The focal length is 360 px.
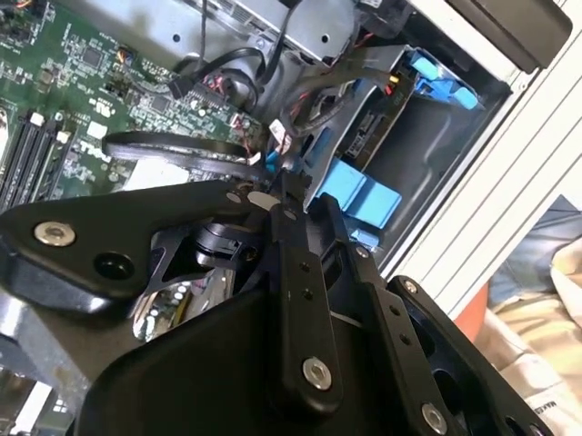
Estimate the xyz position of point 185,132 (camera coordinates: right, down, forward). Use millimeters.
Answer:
(-92, -76, 320)

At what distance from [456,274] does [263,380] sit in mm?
475

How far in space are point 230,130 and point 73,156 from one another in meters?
0.136

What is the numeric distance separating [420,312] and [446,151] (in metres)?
0.169

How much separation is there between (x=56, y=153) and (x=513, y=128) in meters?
0.460

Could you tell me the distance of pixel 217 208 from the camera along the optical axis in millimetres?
102

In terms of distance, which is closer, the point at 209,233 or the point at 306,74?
the point at 209,233

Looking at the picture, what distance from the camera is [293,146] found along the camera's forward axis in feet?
0.790

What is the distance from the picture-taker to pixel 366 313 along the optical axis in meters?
0.091

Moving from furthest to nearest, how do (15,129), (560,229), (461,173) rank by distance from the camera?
(560,229) → (15,129) → (461,173)

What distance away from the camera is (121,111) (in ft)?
0.990

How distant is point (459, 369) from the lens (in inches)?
3.57

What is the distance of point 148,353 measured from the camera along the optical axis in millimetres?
61

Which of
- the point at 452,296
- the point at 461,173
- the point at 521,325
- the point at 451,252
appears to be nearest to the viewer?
the point at 461,173

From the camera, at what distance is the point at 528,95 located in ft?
1.283

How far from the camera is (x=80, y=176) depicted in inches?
12.41

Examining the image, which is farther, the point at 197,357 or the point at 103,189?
the point at 103,189

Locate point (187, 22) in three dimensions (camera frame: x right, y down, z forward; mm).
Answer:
(-85, -163, 297)

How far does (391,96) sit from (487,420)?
6.58 inches

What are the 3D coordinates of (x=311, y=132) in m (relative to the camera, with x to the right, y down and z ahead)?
(0.014, -0.057, 0.240)

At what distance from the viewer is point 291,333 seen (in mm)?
70

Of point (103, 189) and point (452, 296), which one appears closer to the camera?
point (103, 189)

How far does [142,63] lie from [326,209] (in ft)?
0.773
